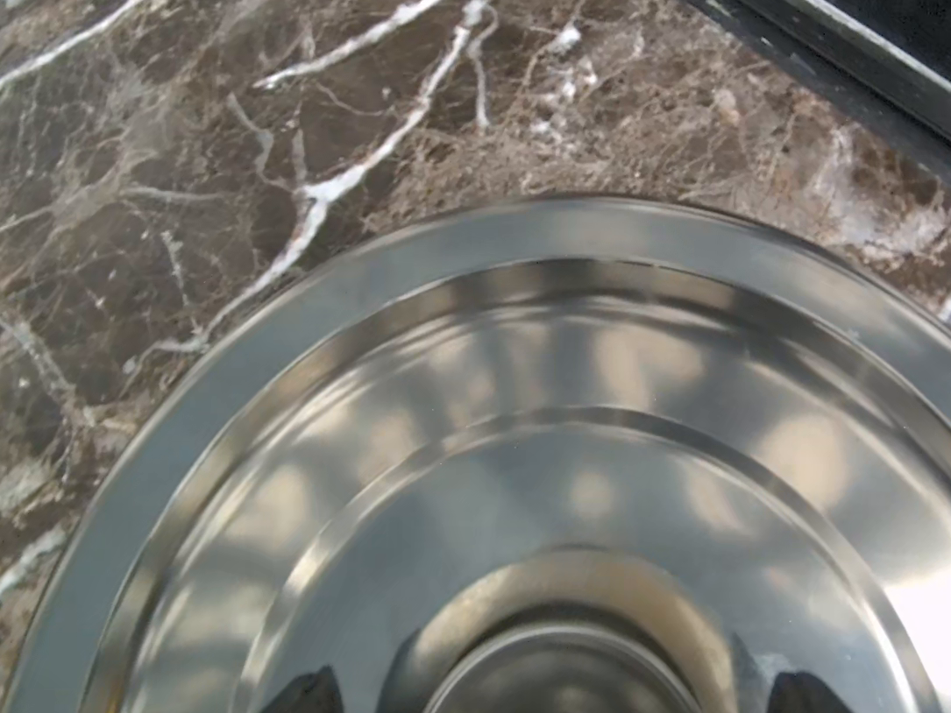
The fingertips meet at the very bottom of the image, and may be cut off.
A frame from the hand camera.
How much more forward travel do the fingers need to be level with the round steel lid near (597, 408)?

Something like 6.4 centimetres.

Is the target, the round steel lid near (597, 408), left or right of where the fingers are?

Right!

